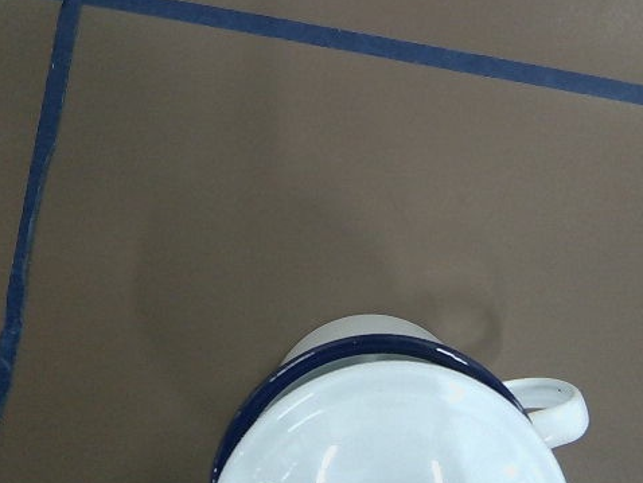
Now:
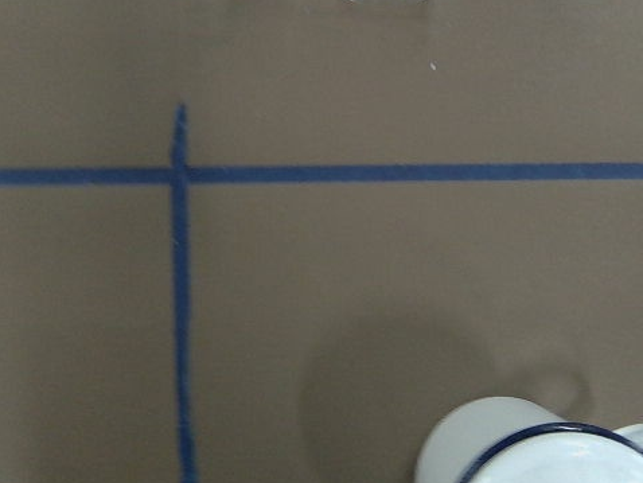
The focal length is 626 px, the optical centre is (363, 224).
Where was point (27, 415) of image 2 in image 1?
out of view
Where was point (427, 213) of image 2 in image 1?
[351, 90]
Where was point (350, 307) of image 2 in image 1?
[239, 180]
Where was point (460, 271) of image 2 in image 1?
[376, 165]
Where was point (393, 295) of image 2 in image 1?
[292, 177]
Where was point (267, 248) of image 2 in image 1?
[157, 93]
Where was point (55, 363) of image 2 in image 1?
out of view
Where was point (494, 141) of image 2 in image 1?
[448, 22]
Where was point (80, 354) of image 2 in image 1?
out of view
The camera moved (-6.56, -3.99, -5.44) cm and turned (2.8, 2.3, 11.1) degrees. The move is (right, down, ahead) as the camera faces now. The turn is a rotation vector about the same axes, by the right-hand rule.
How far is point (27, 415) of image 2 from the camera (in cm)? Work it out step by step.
Match in image 1: out of view, so can't triangulate
Estimated depth: about 33.8 cm
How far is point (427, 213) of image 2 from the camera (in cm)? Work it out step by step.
Match in image 1: (351, 90)
Lens distortion: small
With the camera's turn undone = (351, 90) rotated by (-2.8, -2.3, -11.1) degrees = (304, 128)
Shift in x = 304 - 427 = -123 px
Pixels from centre = 304 - 363 = -59 px
Depth = (focal length * move right - pixels from centre * move ahead) / shift = (626 * (-6.56) - (-59) * (-5.44)) / (-123) = (-4106.56 - 320.96) / (-123) = -4427.52 / (-123) = 36.0 cm
